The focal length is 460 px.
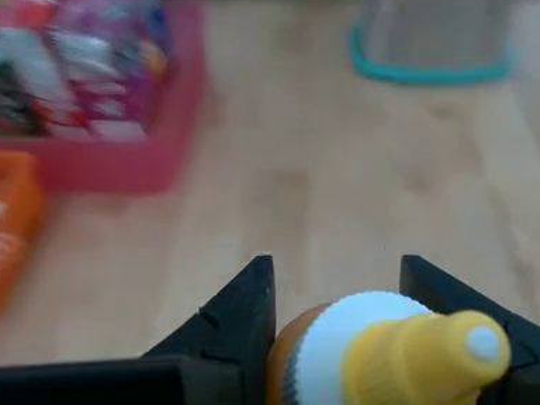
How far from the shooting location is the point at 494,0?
0.369 metres

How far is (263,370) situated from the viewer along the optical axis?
0.074 m

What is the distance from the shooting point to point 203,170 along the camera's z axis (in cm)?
37.6

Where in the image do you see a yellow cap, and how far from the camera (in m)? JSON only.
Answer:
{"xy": [415, 363], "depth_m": 0.055}

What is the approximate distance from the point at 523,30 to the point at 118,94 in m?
0.405

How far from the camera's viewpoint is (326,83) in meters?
0.427

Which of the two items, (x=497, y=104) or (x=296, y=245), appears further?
(x=497, y=104)

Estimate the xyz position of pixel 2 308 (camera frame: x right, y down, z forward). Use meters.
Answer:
(-0.180, 0.071, 0.318)

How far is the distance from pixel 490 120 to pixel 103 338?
34.5cm

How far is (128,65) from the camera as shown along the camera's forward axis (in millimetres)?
327

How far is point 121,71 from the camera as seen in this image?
12.58 inches

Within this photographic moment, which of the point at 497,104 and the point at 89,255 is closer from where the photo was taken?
the point at 89,255

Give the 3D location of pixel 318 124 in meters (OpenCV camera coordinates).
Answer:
(0.043, -0.068, 0.395)

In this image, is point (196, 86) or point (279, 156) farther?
point (196, 86)

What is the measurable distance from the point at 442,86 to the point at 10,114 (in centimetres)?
37.7

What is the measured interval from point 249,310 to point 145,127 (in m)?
0.306

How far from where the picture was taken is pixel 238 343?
0.218 ft

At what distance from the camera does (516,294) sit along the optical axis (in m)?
0.285
